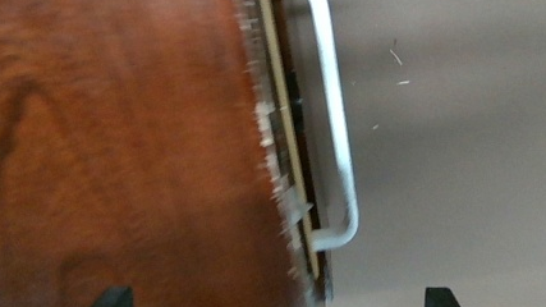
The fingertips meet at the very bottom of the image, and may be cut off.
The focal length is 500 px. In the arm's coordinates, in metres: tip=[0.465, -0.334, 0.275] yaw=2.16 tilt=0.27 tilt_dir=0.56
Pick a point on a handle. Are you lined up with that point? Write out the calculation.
Handle: at (331, 108)
Going straight down, the gripper lands at: (290, 172)
Gap right in the picture: about 0.022 m
Gap up in the picture: about 0.015 m
Picture right, in the arm's axes = (cos(yaw), sin(yaw)) = (cos(2.16), sin(2.16)) = (-0.556, 0.831)
Picture up, in the arm's axes = (-sin(yaw), cos(yaw)) = (-0.831, -0.556)
Move = gap right * picture right + gap up * picture up = 0.022 * (-0.556, 0.831) + 0.015 * (-0.831, -0.556) = (-0.025, 0.010) m
Goal = tip + move = (0.465, -0.334) + (-0.025, 0.010) = (0.440, -0.324) m
Distance to move = sqrt((-0.025)^2 + 0.010^2) = 0.027 m
Lined up (within 0.02 m)? 0.027 >= 0.02, so no
